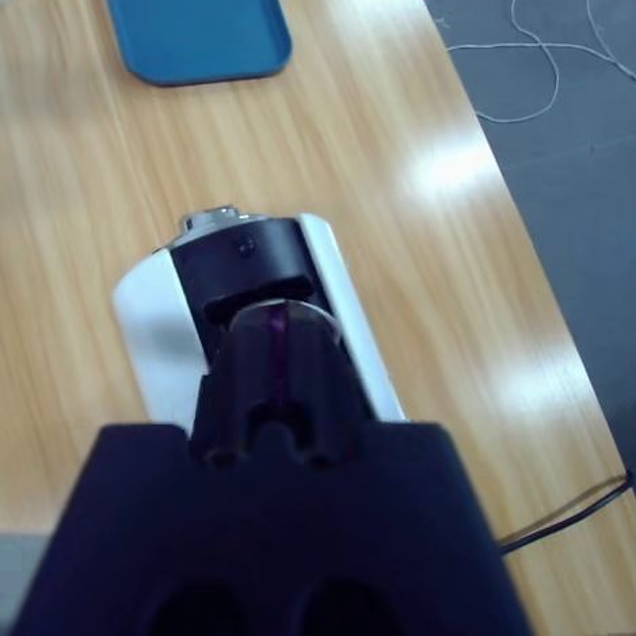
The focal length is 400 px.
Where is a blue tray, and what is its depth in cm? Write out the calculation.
Pixel: (183, 33)
Edges: (117, 35), (289, 35)
Size in pixels = 289 - 117 = 172 px
Actual size ≈ 16.8 cm
Depth = focal length × actual size / size in pixels = 400 × 16.8 / 172 = 39.1 cm
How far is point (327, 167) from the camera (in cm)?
40.1
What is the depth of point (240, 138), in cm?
38.7
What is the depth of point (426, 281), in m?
0.402
